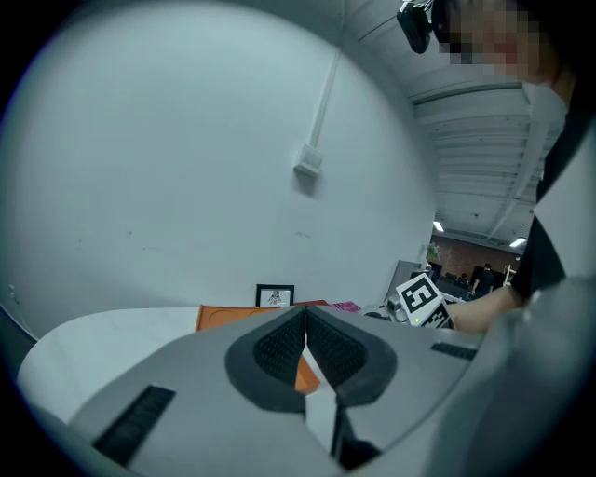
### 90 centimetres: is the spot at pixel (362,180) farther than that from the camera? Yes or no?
No

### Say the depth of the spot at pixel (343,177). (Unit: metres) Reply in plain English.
The range from the camera to the spot at pixel (343,177) is 0.581 metres.

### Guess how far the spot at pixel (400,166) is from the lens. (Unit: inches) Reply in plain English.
The estimated depth of the spot at pixel (400,166) from the camera is 31.7 inches.

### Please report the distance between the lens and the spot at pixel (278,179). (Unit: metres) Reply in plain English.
The spot at pixel (278,179) appears at a camera distance of 0.458 metres.

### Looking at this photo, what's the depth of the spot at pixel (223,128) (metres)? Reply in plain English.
The camera sees the spot at pixel (223,128) at a depth of 0.339 metres.

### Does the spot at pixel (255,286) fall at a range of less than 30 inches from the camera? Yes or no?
Yes

